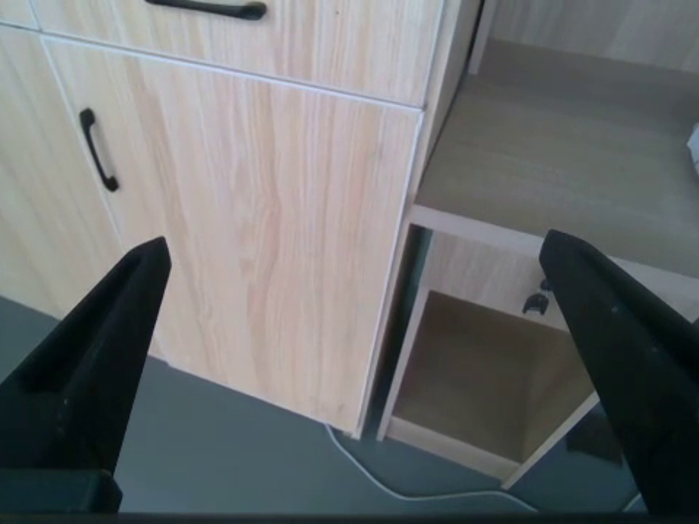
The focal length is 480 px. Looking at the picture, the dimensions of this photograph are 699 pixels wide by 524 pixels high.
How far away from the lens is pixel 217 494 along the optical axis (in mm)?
995

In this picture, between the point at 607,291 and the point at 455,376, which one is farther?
the point at 455,376

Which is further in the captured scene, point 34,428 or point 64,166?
point 64,166

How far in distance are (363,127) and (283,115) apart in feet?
0.29

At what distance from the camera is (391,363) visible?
3.191 feet

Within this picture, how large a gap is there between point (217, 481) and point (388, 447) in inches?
15.13

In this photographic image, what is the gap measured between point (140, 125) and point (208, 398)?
0.74 metres

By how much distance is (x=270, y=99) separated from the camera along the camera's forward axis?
19.84 inches

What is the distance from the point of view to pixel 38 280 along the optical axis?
1084 mm

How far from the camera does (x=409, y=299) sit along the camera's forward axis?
0.78 meters

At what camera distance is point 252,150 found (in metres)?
0.56

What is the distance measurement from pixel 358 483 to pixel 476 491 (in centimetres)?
25.2

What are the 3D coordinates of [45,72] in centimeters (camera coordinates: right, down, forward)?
(-38.9, -24.4, 58.3)

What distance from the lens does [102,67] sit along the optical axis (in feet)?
1.79

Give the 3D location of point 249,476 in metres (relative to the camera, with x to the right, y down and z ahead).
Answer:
(-0.219, 0.472, 1.021)

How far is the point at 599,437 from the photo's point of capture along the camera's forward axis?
1127mm

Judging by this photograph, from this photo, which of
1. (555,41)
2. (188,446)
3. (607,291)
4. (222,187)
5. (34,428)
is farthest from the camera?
(188,446)

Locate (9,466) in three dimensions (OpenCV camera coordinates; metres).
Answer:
(-0.049, 0.030, 0.064)

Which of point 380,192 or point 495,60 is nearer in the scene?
point 380,192

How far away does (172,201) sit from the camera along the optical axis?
67.7 cm

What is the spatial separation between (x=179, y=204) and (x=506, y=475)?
0.84m

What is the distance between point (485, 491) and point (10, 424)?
113.2 cm

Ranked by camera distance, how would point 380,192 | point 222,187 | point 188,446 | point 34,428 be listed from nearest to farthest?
point 34,428, point 380,192, point 222,187, point 188,446
